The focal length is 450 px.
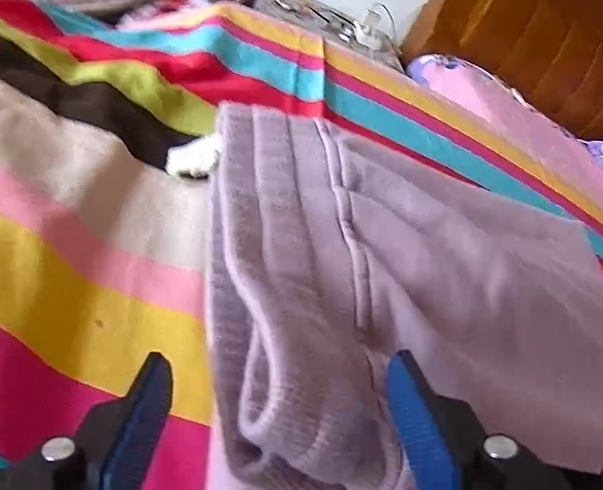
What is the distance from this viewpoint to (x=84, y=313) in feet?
0.56

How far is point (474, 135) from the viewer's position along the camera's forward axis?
20.40 inches

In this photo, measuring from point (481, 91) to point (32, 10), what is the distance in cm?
115.6

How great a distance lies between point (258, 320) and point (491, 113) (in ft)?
3.68

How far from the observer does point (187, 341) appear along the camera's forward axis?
0.19 metres

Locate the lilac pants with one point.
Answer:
(463, 281)

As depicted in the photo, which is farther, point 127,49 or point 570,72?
point 570,72

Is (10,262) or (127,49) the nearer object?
(10,262)

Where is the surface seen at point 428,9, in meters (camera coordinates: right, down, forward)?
(0.465, -0.851, 1.410)

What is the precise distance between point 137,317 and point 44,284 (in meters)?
0.04

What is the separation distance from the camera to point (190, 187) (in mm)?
242

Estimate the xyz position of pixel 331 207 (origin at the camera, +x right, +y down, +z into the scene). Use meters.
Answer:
(0.013, -0.016, 0.194)

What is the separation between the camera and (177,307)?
0.635 feet

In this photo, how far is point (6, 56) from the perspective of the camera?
0.738ft

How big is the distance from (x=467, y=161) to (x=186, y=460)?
1.352 ft

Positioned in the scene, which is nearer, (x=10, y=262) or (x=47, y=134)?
(x=10, y=262)

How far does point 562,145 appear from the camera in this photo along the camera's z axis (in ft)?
4.23

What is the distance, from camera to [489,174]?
459 millimetres
